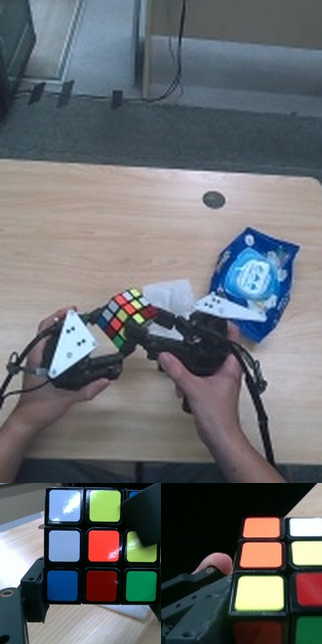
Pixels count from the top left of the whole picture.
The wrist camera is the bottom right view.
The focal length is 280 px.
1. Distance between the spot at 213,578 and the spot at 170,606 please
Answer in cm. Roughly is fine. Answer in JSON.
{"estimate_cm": 3}
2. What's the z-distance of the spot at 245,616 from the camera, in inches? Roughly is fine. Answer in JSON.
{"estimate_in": 3}
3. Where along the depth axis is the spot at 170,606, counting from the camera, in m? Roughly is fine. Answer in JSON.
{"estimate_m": 0.17}
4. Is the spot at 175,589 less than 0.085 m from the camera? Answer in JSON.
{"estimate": false}
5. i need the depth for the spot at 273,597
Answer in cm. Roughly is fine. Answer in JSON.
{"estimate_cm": 9}
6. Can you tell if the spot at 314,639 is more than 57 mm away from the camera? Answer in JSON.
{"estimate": true}
